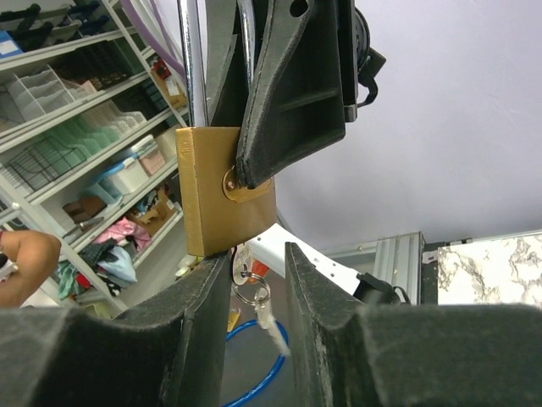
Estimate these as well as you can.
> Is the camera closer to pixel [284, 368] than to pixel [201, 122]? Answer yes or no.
No
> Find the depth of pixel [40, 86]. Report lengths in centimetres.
183.5 centimeters
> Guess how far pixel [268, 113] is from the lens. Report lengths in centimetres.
12.9 centimeters
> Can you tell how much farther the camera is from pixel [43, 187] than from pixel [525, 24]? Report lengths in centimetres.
130.2 centimeters
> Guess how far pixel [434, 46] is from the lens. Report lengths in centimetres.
50.0 centimeters
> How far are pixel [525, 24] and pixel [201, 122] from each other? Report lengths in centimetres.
54.4 centimeters
